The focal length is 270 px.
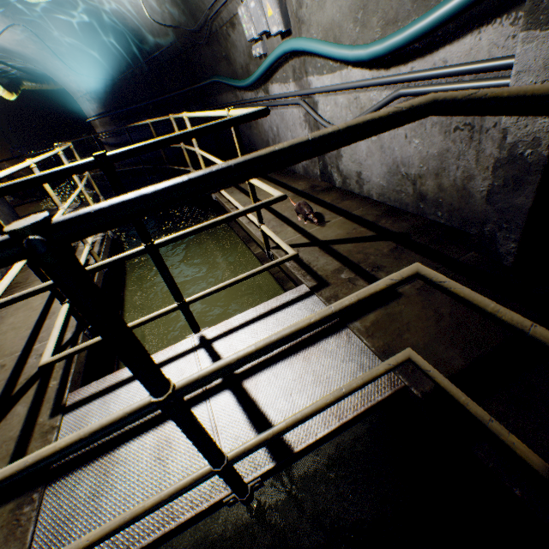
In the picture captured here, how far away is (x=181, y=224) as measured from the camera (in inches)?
267

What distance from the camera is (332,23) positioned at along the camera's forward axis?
2.62 m

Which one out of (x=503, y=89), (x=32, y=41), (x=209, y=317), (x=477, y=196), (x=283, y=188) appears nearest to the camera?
(x=503, y=89)

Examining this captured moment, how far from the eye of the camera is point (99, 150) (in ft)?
60.3

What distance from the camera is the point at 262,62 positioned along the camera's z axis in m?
4.13

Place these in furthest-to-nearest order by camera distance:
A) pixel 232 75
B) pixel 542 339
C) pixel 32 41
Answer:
1. pixel 32 41
2. pixel 232 75
3. pixel 542 339

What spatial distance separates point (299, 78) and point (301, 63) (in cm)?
18

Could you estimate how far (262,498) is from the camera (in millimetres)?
1942

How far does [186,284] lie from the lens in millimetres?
4473

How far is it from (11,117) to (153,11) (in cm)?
1381

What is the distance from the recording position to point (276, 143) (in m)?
4.94

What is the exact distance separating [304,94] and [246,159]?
138 inches

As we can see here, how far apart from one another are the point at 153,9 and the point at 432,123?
20.5 feet

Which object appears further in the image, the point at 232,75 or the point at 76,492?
the point at 232,75

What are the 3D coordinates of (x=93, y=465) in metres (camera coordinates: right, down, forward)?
(-0.93, 0.98, 1.40)

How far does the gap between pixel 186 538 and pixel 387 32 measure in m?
4.00

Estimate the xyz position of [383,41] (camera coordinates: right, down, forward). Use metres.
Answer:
(0.83, -1.76, 2.07)

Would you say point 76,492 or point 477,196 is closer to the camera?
point 76,492

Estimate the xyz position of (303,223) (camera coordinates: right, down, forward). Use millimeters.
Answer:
(322, -572, 3076)

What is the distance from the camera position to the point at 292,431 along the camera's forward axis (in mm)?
1319

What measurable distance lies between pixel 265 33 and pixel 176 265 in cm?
374

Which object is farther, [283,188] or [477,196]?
[283,188]

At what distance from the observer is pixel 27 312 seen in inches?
111
